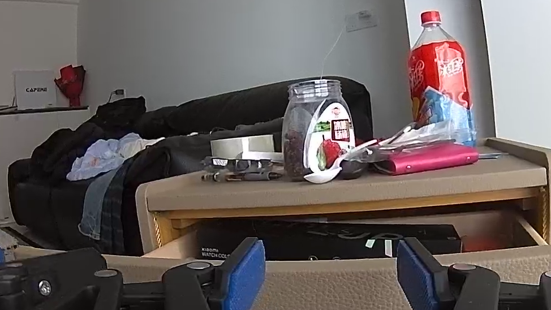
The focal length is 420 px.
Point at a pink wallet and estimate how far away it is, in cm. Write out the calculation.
Pixel: (434, 155)
Opposite edges: (375, 166), (477, 150)
Size in pixels = √((477 - 375)² + (166 - 150)²) = 103 px
Actual size ≈ 11.5 cm
Depth = focal length × actual size / size in pixels = 420 × 11.5 / 103 = 46.9 cm
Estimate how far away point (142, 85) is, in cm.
313.5
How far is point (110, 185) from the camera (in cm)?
132.4
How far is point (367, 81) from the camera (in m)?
1.967
